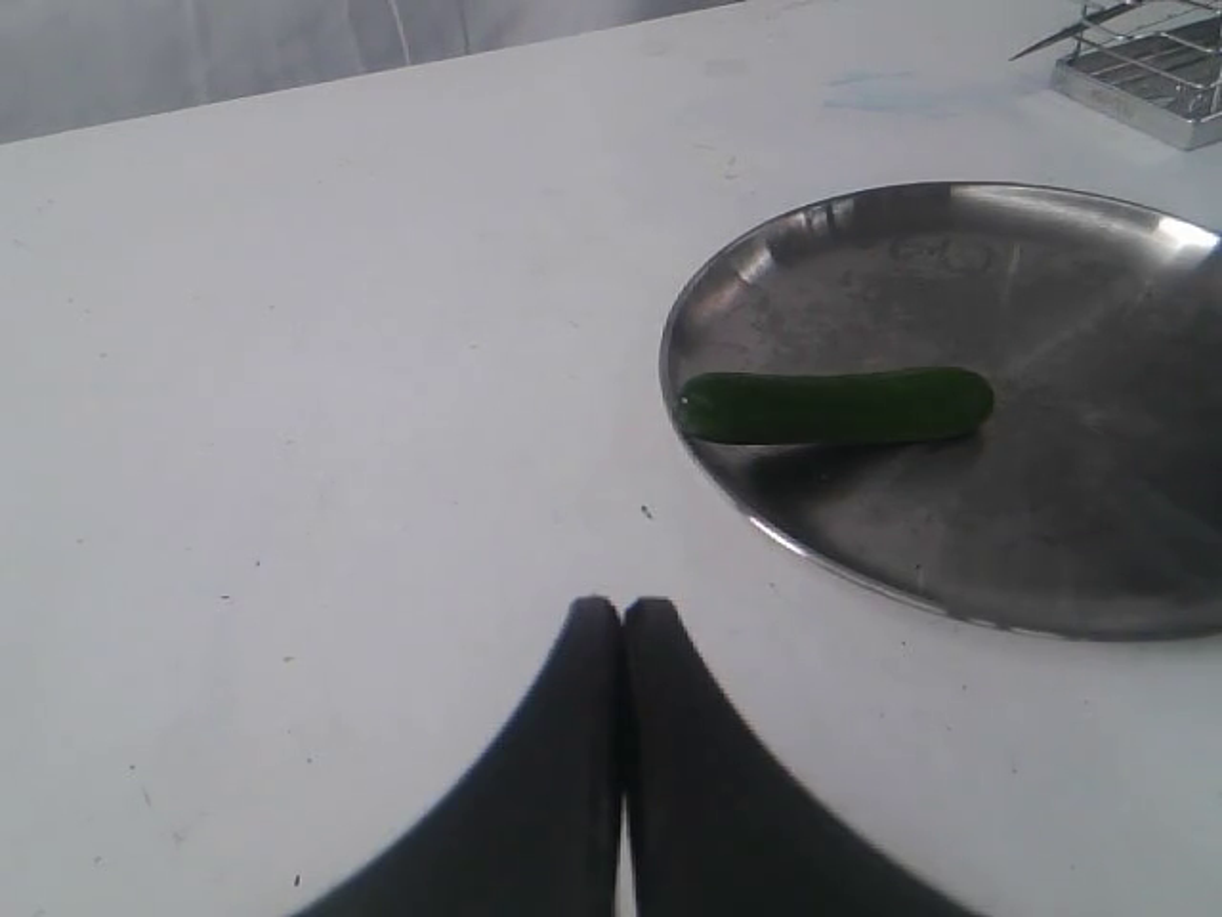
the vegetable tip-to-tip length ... 11.1 cm
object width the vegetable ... 2.5 cm
